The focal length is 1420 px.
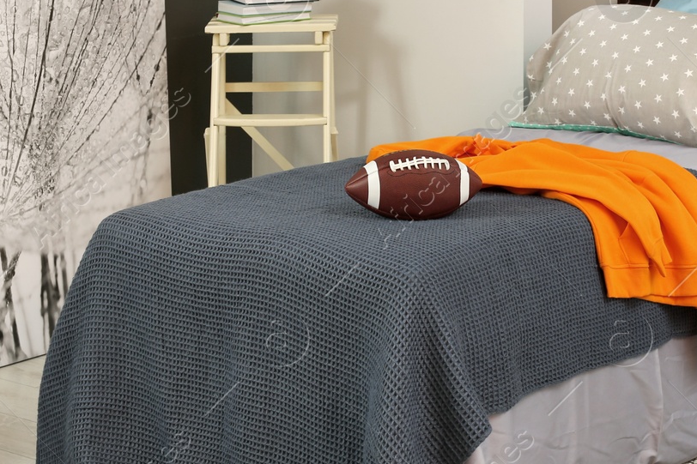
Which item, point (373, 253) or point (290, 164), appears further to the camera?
point (290, 164)

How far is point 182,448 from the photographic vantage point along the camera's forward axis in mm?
2903

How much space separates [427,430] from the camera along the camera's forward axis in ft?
8.55

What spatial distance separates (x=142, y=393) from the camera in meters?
2.97

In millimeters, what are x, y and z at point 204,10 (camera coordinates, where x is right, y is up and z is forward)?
(-477, 737, 4741)

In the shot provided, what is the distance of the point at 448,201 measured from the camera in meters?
2.91

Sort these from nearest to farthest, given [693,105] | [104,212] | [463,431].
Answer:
[463,431], [693,105], [104,212]

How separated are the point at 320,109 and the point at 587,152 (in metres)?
1.70

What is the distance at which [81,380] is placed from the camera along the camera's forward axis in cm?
304

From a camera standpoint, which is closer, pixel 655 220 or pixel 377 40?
pixel 655 220

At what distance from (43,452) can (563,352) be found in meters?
1.15

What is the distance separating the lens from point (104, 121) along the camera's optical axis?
4.40 meters

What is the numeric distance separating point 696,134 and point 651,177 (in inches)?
19.1

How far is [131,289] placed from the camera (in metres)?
2.97

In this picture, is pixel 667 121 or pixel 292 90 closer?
pixel 667 121

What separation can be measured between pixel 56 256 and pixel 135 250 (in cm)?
142

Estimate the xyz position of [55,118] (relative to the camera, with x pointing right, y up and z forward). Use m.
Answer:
(-0.86, 0.33, 4.24)

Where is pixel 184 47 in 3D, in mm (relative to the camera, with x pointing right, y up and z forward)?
(-535, 603, 4666)

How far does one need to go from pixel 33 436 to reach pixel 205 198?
0.87 meters

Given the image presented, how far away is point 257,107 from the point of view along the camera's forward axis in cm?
493

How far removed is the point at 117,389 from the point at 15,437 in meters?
0.72

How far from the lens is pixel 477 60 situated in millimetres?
4446

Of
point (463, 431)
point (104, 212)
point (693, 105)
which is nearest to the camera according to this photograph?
point (463, 431)
